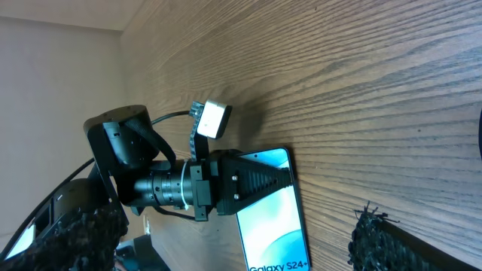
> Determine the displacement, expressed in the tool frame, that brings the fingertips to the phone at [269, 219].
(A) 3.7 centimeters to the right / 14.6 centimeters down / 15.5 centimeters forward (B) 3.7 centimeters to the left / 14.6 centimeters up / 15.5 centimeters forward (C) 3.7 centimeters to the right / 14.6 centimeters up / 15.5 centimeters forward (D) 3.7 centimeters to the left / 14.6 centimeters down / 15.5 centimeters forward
A
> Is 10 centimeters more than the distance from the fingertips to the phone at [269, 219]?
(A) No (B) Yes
A
